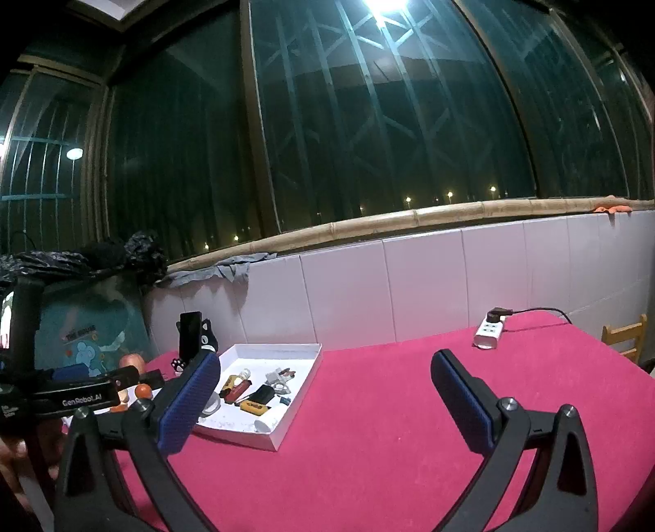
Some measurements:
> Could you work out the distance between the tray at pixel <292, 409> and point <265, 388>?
9.4 centimeters.
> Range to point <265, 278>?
62.1 centimeters.
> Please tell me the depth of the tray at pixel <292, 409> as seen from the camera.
37.2 centimeters.
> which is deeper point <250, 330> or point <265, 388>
Point <250, 330>.
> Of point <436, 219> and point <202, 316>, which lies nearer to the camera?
Point <436, 219>.
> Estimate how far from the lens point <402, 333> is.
58.9 centimeters.
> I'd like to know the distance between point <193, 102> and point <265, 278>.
83.5 centimeters.
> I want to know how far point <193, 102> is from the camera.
75.2 centimeters.
